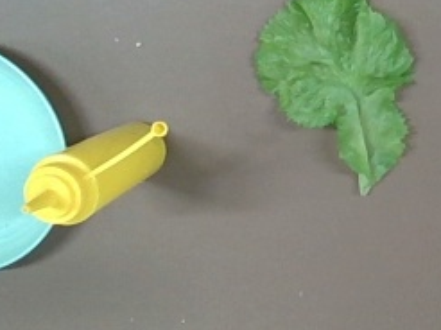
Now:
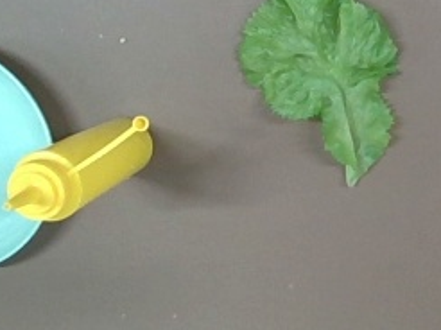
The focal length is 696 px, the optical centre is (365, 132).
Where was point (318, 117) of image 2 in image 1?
[333, 125]
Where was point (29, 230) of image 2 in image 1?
[40, 232]
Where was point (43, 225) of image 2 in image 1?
[55, 227]
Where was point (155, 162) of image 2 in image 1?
[167, 167]
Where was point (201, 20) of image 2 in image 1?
[218, 26]
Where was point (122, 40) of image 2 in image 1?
[138, 44]
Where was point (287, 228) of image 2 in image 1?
[299, 235]
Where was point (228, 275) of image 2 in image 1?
[238, 281]
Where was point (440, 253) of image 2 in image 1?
out of view
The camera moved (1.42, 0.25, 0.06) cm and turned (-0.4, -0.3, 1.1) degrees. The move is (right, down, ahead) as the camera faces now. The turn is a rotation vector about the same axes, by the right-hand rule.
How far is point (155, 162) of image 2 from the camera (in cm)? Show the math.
Same point in image 1: (167, 167)
Lens distortion: small
Corrected for the turn = (167, 167) rotated by (0.4, 0.3, -1.1) degrees = (172, 166)
Shift in x = 172 − 155 = 17 px
Pixels from centre = 172 − 365 = -193 px
Depth = (focal length × move right − pixels from centre × move ahead) / shift = (696 × 1.42 − (-193) × 0.06) / 17 = (988.32 − (-11.58)) / 17 = 999.9 / 17 = 58.8 cm
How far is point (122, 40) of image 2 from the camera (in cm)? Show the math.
Same point in image 1: (138, 44)
Lens distortion: small
Corrected for the turn = (138, 44) rotated by (0.4, 0.3, -1.1) degrees = (140, 44)
Shift in x = 140 − 122 = 18 px
Pixels from centre = 140 − 365 = -225 px
Depth = (focal length × move right − pixels from centre × move ahead) / shift = (696 × 1.42 − (-225) × 0.06) / 18 = (988.32 − (-13.5)) / 18 = 1001.82 / 18 = 55.7 cm
